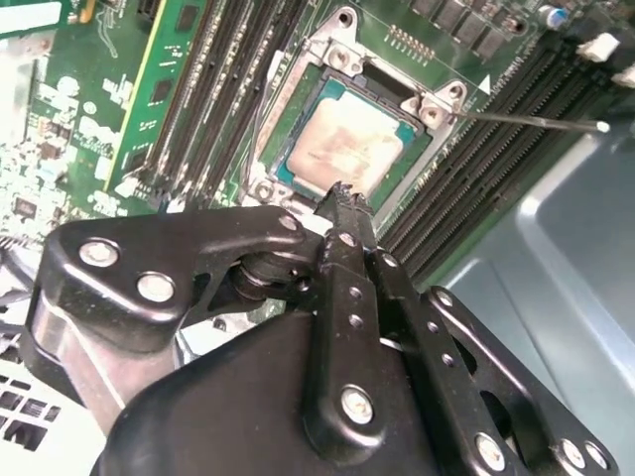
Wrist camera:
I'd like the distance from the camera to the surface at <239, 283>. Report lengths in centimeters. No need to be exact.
11 centimeters
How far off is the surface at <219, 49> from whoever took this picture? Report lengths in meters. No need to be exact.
0.16 meters
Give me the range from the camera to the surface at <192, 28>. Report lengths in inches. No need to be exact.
6 inches
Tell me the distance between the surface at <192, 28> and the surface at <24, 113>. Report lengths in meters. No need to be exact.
0.09 meters
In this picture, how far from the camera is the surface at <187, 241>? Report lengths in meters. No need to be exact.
0.08 meters
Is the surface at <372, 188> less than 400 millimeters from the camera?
yep
